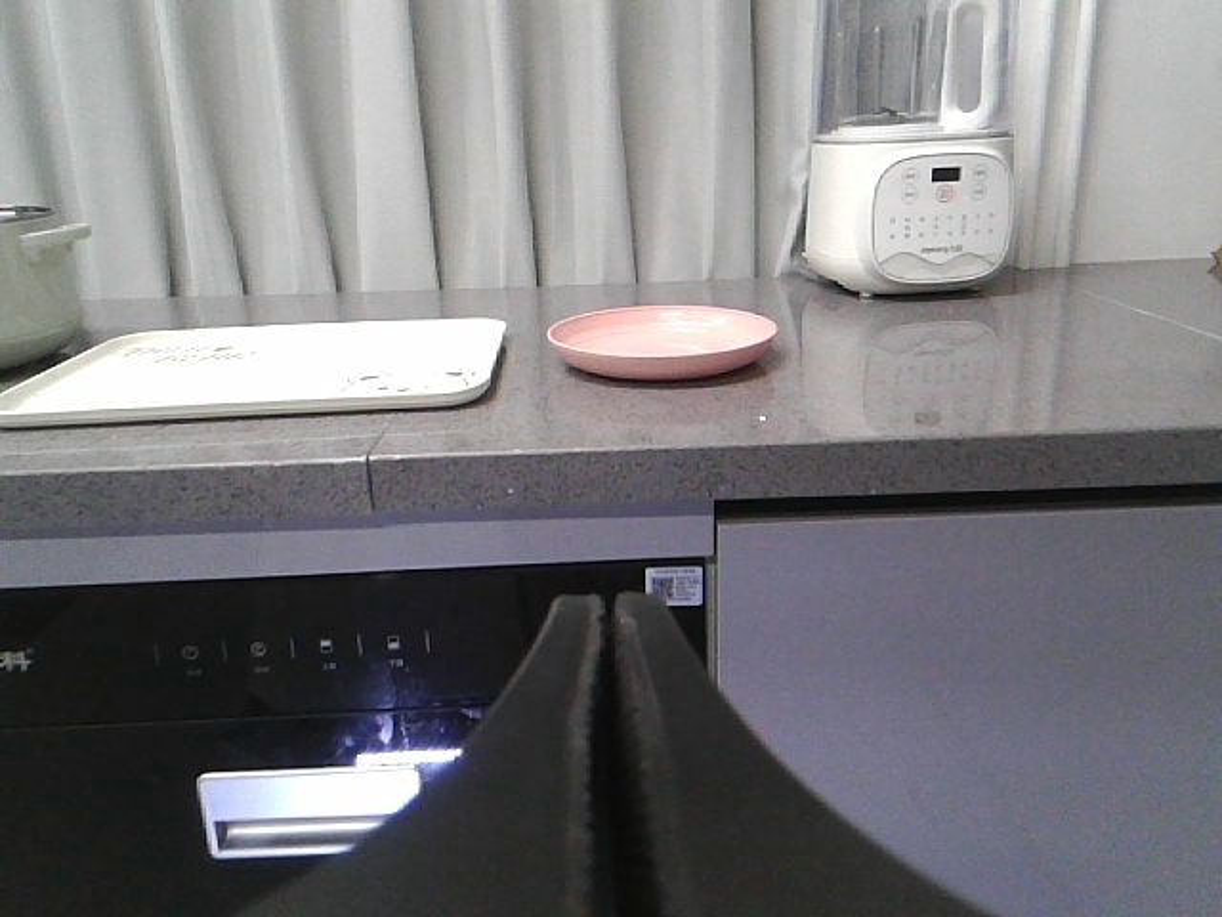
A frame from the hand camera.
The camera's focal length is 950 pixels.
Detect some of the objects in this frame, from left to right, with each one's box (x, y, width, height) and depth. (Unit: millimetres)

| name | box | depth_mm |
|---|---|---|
| white cutting board | [0, 317, 506, 111] | 875 |
| black built-in oven | [0, 558, 706, 357] | 706 |
| pink bowl | [548, 306, 229, 74] | 852 |
| white blender | [804, 0, 210, 294] | 969 |

